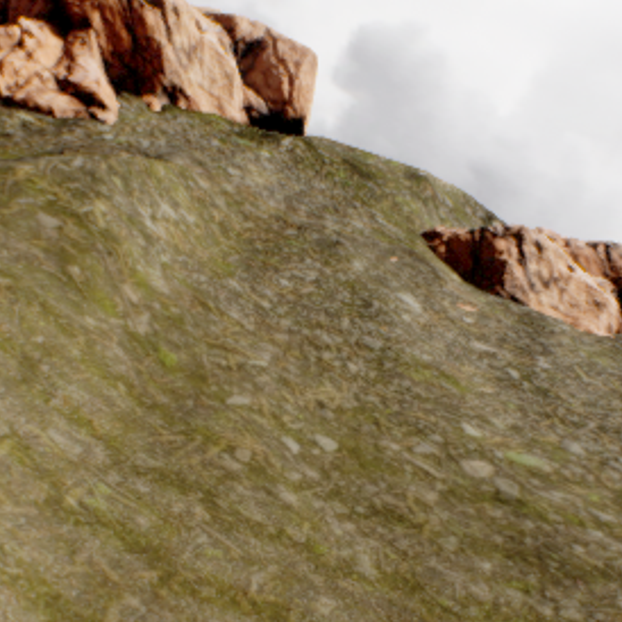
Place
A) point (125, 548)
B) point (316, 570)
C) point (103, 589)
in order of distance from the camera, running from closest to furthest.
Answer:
point (103, 589) < point (125, 548) < point (316, 570)

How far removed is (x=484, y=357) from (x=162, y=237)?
17.8 m

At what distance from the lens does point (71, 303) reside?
25.9m

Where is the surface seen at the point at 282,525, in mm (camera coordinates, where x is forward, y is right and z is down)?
(19366, -777, 5958)

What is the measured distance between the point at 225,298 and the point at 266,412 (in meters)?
9.87

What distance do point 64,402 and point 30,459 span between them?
3.43m

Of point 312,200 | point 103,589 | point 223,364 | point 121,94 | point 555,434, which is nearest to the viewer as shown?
point 103,589

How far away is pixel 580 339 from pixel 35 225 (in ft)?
110

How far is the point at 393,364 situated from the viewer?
33362 mm

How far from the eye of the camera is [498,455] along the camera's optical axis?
27.1 meters

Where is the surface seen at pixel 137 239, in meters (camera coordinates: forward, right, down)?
(33.17, -7.56, -2.87)

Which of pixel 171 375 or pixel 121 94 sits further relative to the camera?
pixel 121 94

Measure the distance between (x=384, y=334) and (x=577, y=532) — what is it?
52.0 ft

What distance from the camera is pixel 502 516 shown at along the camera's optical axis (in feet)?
74.4

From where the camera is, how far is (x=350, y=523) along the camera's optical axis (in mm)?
20423

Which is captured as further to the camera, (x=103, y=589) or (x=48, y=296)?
(x=48, y=296)

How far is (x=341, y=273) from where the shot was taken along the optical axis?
43465 millimetres

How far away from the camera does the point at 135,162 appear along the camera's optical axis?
41202 mm

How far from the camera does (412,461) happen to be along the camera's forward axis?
2514 cm

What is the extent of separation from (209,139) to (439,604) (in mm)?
54618

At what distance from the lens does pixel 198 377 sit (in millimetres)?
26422

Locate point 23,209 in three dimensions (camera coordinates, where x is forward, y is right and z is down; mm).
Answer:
(29836, -11130, -3666)

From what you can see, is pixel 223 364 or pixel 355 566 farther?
pixel 223 364
